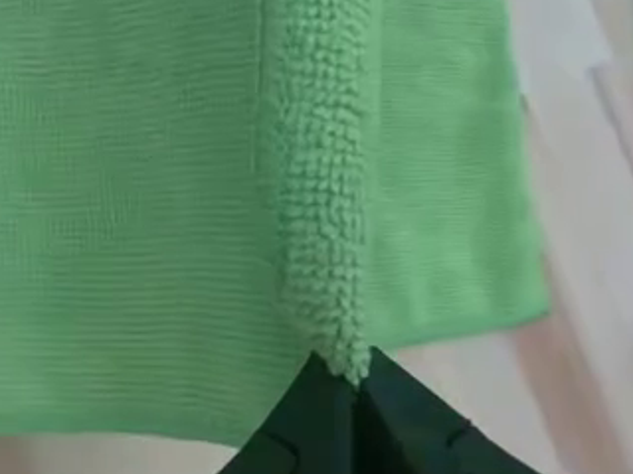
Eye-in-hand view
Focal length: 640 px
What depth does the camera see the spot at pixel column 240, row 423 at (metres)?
~0.134 metres
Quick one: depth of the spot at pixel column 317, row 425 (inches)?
~2.9 inches
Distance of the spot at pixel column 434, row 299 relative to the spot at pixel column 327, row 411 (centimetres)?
~17.8 centimetres
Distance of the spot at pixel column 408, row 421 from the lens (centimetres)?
~7.6 centimetres
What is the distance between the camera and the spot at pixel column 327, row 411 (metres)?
~0.079 metres
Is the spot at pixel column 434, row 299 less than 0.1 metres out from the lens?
No
